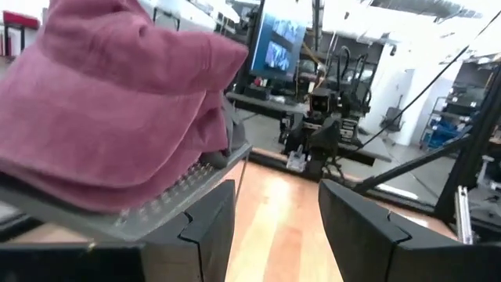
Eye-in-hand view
> Looking down the gripper's axis, how far ahead of the tips is the red hat @ (x=110, y=103) (centimeters)?
7.8 cm.
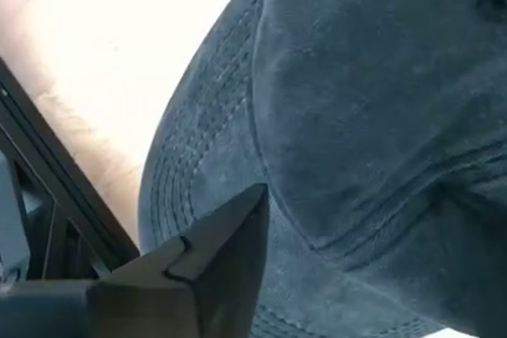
> Looking down the gripper's axis, how far ahead of the tips is the stitched brim @ (x=199, y=158) (centimeters)?
1.5 cm.
